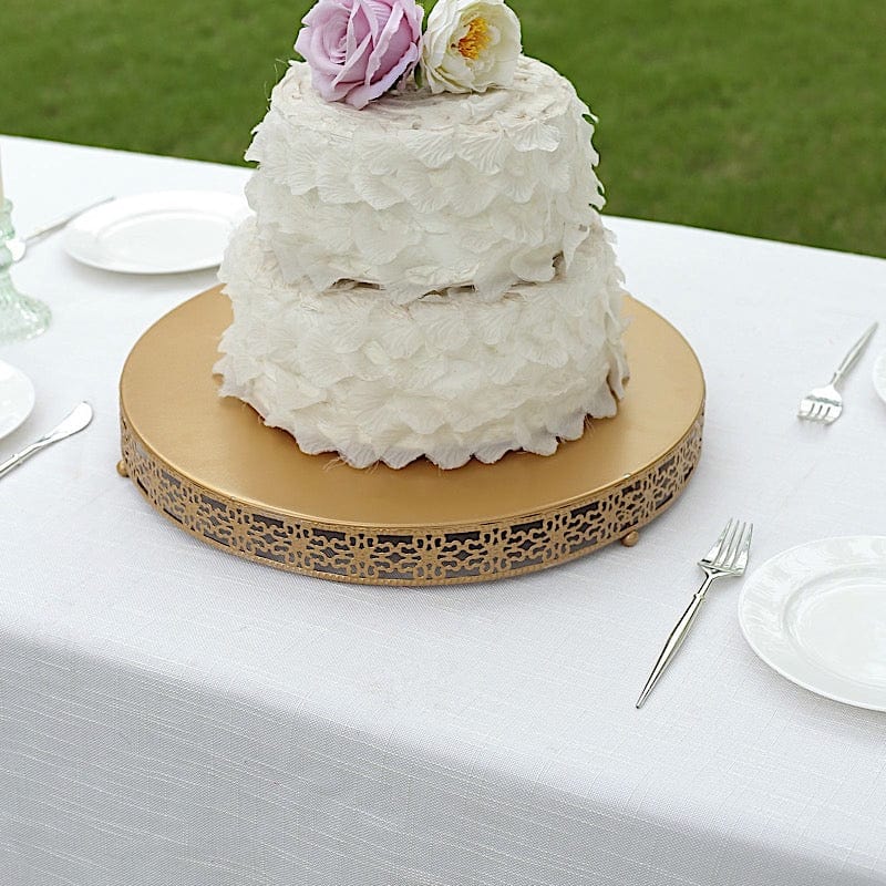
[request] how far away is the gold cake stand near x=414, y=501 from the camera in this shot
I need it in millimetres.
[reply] Approximately 1265 millimetres.
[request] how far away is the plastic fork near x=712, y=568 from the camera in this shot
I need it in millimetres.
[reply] Approximately 1263 millimetres.
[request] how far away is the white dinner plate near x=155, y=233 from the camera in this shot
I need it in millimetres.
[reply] Approximately 1689 millimetres.
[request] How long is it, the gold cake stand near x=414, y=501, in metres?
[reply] 0.341 metres, roughly.
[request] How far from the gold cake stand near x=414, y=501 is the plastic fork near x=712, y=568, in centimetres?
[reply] Roughly 18.2 centimetres.
